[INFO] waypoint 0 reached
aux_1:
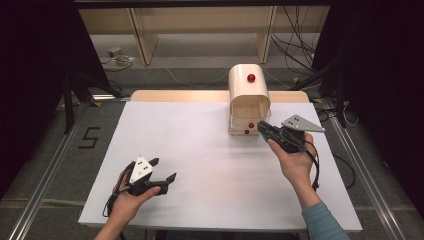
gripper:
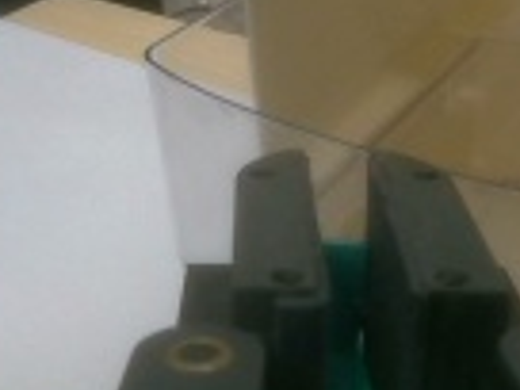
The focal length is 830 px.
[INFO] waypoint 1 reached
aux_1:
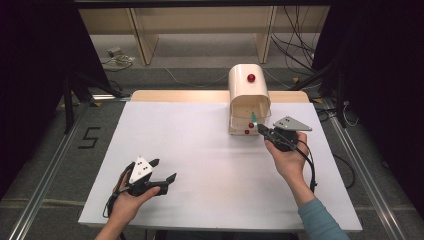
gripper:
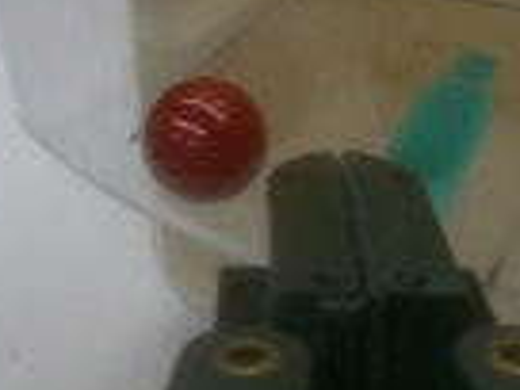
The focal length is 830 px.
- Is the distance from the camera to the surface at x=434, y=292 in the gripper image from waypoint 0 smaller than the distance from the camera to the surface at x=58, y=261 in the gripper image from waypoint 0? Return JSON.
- {"result": true}
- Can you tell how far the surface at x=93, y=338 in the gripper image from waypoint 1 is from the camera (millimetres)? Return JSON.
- {"result_mm": 267}
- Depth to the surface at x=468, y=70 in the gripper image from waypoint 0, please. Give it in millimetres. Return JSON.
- {"result_mm": 323}
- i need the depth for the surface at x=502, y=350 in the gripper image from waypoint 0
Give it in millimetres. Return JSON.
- {"result_mm": 71}
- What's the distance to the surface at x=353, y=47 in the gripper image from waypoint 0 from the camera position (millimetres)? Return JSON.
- {"result_mm": 258}
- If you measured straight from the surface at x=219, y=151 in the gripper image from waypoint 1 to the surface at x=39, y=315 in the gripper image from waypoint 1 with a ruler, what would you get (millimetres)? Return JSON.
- {"result_mm": 200}
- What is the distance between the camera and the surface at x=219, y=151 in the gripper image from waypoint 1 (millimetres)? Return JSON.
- {"result_mm": 91}
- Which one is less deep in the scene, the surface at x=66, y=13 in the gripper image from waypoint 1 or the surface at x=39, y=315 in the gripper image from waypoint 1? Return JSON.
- {"result": "surface at x=66, y=13 in the gripper image from waypoint 1"}
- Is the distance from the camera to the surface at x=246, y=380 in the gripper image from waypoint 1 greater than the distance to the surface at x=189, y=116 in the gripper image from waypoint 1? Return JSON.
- {"result": false}
